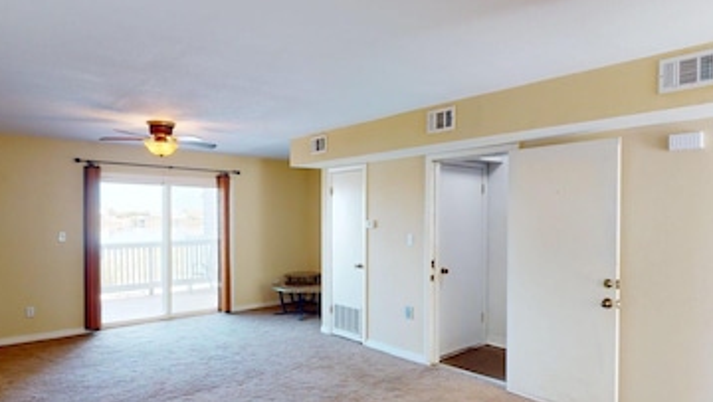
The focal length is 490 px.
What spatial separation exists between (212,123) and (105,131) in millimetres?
1398

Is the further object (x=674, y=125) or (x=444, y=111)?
(x=444, y=111)

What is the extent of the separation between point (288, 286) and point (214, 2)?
559cm

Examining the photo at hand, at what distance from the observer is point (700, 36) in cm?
262

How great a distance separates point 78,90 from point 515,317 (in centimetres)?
384

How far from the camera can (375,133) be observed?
5052 millimetres

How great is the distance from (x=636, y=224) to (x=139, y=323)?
612 cm

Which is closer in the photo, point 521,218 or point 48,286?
point 521,218

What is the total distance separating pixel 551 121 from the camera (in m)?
3.48

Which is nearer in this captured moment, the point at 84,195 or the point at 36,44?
the point at 36,44

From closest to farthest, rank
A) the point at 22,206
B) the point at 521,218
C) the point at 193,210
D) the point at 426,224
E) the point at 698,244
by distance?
the point at 698,244
the point at 521,218
the point at 426,224
the point at 22,206
the point at 193,210

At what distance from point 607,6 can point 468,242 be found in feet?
10.7

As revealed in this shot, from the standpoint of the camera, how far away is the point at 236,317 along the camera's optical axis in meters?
7.03

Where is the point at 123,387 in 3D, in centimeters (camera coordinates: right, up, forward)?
(-195, -160, 427)

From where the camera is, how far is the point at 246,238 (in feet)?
25.4

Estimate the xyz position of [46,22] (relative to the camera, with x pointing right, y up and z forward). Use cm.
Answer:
(-157, 90, 270)

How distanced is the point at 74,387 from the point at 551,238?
4.15 m

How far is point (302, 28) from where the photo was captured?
2673 millimetres

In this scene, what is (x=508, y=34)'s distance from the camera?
8.82ft

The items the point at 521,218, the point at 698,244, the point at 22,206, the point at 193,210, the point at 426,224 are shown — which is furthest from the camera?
the point at 193,210

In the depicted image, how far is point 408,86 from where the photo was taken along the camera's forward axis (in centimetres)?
378

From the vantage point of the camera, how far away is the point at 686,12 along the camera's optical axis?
2.33 m

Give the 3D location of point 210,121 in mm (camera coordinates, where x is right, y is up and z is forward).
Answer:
(-1423, 775, 5076)
